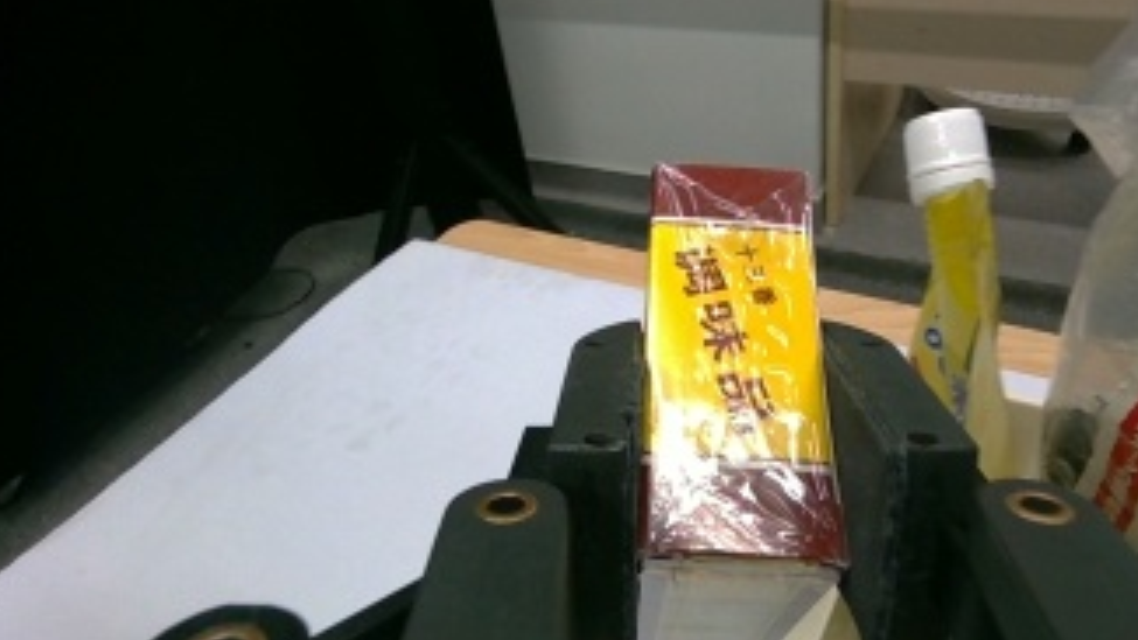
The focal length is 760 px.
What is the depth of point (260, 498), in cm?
41.2
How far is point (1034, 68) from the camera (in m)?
1.247
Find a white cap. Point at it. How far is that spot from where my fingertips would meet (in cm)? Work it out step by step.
Where the fingertips would meet: at (719, 380), depth: about 11.2 cm
White cap: at (947, 159), depth: about 18.7 cm
Forward = object depth - fingertip depth = 18.7 - 11.2 = 7.5 cm
Right of the fingertips: about 6.2 cm
Down from the fingertips: about -5.0 cm
Total distance = sqrt(forward^2 + right^2 + down^2) = sqrt(7.5^2 + 6.2^2 + (-5.0)^2) = 10.9 cm
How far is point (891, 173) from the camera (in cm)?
174.4
